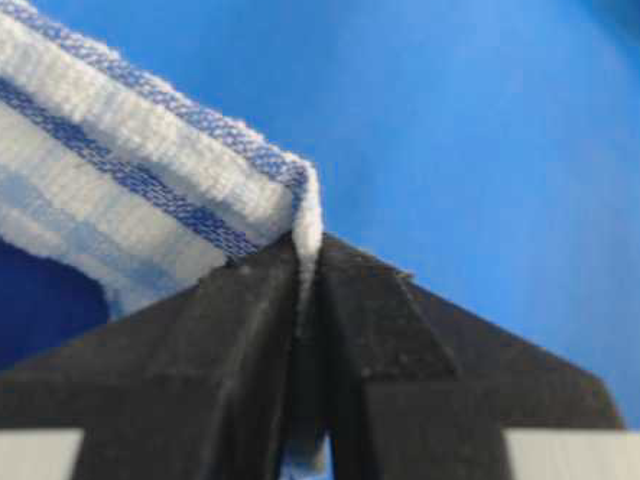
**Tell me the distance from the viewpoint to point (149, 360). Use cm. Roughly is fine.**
10

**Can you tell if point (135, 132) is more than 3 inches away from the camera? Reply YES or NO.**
YES

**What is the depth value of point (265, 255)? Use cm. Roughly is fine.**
15

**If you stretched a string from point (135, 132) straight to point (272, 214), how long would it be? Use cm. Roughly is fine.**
3

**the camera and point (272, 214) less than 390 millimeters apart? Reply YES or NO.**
YES

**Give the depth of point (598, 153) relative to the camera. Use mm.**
397

